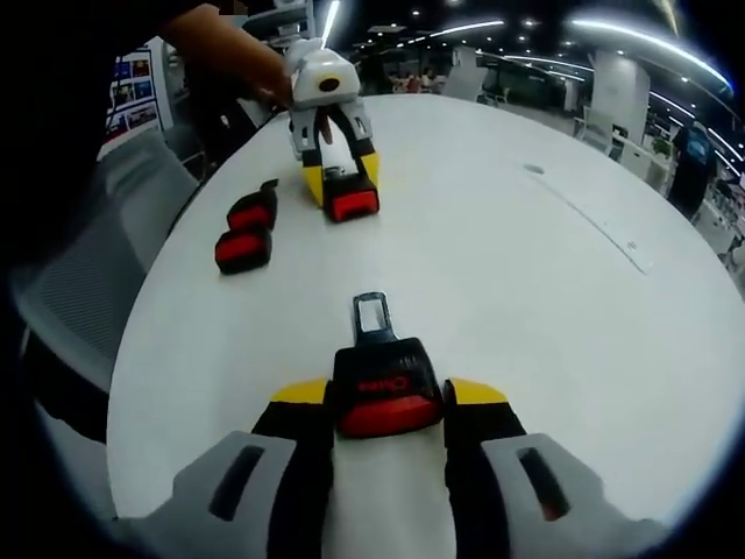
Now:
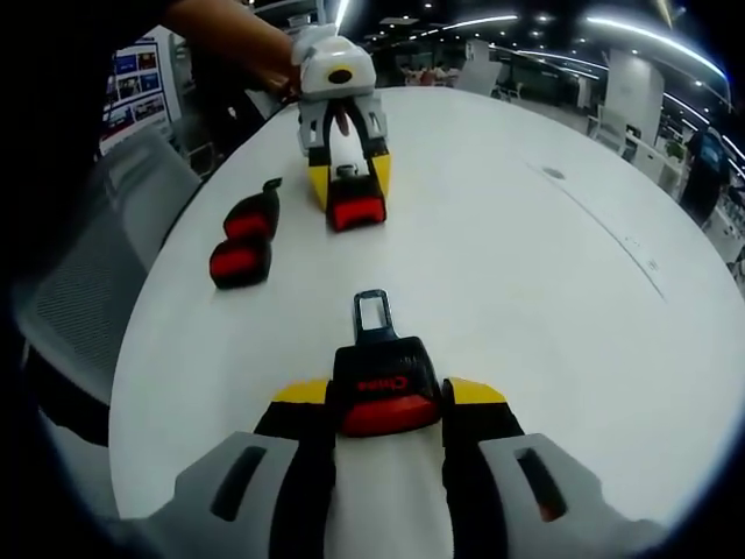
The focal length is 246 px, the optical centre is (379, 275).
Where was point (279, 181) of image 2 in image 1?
[276, 181]
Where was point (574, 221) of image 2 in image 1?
[556, 212]
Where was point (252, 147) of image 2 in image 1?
[246, 153]
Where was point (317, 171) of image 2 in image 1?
[311, 171]
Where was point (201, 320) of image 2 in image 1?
[205, 307]
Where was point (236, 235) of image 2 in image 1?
[239, 228]
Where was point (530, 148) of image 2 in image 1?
[513, 148]
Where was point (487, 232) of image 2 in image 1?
[472, 221]
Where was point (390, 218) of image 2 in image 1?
[383, 210]
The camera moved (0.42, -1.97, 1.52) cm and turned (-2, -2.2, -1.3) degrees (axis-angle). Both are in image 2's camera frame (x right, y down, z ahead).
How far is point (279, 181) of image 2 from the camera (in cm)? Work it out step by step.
Same point in image 1: (276, 181)
Lens distortion: too large to triangulate
Depth ≈ 31.9 cm
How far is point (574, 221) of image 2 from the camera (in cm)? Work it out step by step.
Same point in image 1: (556, 212)
Lens distortion: too large to triangulate
Depth ≈ 21.6 cm
